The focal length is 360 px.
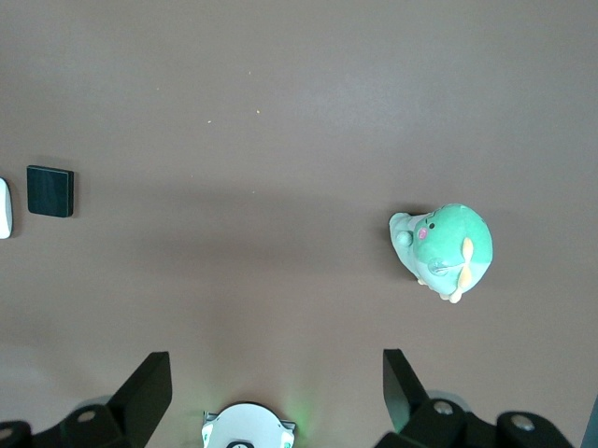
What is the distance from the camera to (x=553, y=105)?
57.7 cm

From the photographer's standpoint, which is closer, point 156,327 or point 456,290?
point 456,290

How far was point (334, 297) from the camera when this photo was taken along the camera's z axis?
0.668 meters

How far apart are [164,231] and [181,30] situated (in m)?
0.336

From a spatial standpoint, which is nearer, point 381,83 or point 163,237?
point 381,83

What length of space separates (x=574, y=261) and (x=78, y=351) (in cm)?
95.0

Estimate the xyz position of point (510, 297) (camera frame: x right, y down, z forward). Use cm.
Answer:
(38.3, 13.2, 65.7)

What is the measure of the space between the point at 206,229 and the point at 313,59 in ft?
1.108

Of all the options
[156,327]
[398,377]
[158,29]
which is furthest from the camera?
[156,327]

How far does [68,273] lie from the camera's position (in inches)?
26.54

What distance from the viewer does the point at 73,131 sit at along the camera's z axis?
0.612 m

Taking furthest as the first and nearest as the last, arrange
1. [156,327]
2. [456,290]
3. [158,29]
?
[156,327]
[158,29]
[456,290]

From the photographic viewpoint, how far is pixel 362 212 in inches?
24.75

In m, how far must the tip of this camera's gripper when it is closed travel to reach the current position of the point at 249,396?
0.636

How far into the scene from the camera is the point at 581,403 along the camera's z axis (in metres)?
0.703

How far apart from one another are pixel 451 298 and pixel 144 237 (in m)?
0.521

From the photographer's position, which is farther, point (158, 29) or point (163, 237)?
point (163, 237)

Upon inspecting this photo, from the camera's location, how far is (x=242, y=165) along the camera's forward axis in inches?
24.27

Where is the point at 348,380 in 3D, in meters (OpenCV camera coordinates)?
(0.092, 0.305, 0.708)

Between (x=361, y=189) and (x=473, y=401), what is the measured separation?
1.593ft

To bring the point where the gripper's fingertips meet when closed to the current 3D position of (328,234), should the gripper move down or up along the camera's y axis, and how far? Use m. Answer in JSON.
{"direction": "up", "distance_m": 0.043}

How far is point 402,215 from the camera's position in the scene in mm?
611

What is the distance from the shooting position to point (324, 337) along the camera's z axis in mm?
688

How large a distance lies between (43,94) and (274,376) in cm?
65.1

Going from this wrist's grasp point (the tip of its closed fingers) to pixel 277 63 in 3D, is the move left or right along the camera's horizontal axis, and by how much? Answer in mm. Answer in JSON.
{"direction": "left", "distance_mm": 28}

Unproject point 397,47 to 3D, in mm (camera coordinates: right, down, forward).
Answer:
(151, -281, 565)

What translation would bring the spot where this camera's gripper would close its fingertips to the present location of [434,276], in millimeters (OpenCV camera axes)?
(190, 9, 322)
